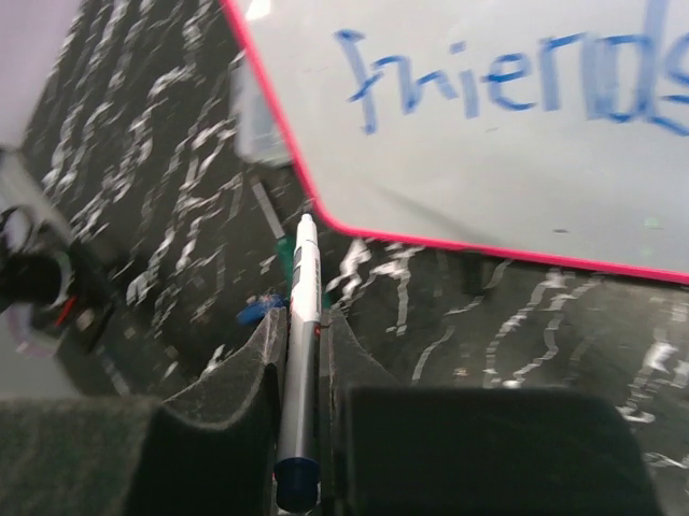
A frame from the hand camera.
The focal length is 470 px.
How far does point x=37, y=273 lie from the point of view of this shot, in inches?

19.7

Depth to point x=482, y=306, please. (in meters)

0.303

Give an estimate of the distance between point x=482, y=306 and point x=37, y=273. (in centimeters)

47.1

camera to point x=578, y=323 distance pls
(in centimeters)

27.4

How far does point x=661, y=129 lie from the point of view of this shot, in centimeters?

18.2

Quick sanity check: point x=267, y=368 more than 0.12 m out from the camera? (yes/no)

no

